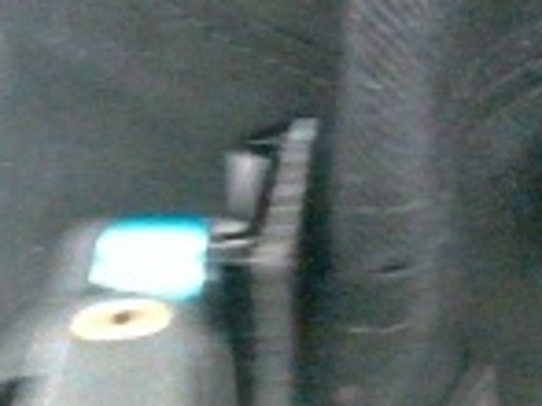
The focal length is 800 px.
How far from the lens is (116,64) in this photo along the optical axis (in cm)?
11.1

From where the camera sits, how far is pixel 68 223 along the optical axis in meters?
0.12

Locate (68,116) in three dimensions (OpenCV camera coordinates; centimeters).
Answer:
(-2.9, -1.3, 11.8)

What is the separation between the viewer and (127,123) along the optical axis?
0.367 feet

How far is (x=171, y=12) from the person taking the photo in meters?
0.10

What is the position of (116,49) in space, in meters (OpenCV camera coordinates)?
(-0.021, -0.021, 0.110)

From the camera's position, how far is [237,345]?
0.234 ft

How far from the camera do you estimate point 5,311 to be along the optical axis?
125 mm

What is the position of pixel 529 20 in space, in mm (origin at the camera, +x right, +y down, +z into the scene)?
(29, -21, 88)

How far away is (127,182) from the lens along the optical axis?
0.11m

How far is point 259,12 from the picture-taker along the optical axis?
4.01 inches

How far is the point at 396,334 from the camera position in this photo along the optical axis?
67mm
